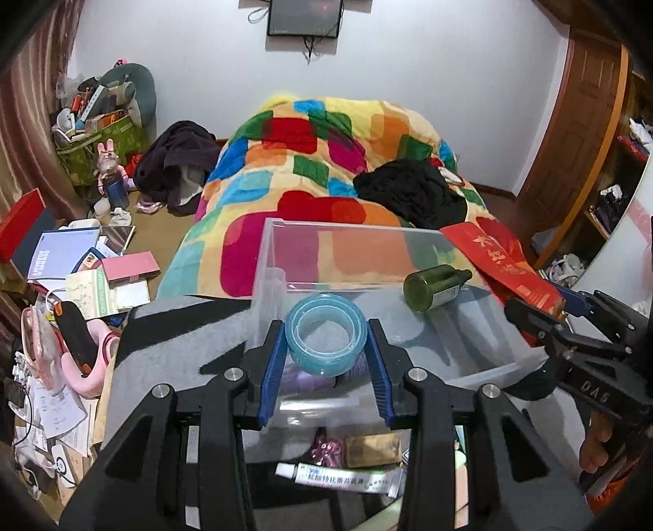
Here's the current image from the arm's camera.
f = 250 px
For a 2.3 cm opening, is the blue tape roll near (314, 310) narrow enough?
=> no
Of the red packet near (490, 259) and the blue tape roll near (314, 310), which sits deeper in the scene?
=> The red packet is the farther one.
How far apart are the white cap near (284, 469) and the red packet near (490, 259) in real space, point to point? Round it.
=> 21 cm or so.
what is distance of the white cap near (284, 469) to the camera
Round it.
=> Its depth is about 12 cm.
